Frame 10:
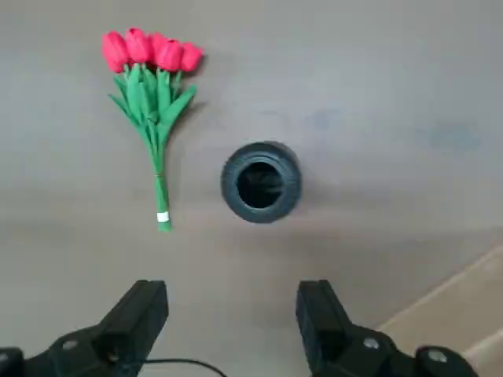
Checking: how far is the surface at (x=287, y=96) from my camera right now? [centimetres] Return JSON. {"value_cm": 50.9}
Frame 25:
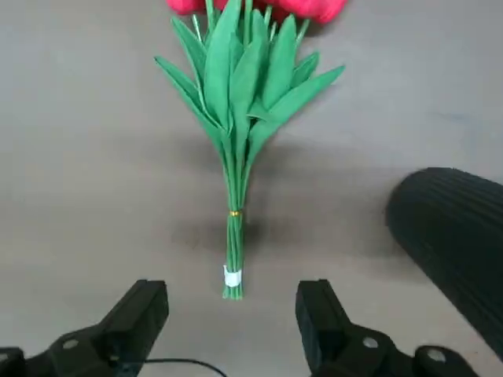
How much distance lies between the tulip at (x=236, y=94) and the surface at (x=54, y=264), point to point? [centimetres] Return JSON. {"value_cm": 30.7}
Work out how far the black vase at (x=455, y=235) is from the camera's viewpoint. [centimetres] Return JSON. {"value_cm": 19.4}
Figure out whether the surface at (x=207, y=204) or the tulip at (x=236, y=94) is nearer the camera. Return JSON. {"value": "tulip at (x=236, y=94)"}
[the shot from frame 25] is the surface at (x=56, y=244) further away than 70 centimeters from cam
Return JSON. {"value": false}
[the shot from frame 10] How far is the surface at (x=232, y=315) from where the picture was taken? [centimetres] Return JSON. {"value_cm": 58.9}
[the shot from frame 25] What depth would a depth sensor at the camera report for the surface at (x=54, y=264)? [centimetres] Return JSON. {"value_cm": 36.2}
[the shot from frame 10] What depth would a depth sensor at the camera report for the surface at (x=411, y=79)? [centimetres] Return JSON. {"value_cm": 48.1}
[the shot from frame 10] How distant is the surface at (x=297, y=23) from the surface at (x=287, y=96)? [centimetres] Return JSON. {"value_cm": 11.4}
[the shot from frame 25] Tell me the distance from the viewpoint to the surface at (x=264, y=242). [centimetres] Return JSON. {"value_cm": 33.2}
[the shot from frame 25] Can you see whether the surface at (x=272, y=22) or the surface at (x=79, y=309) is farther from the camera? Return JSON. {"value": "surface at (x=79, y=309)"}
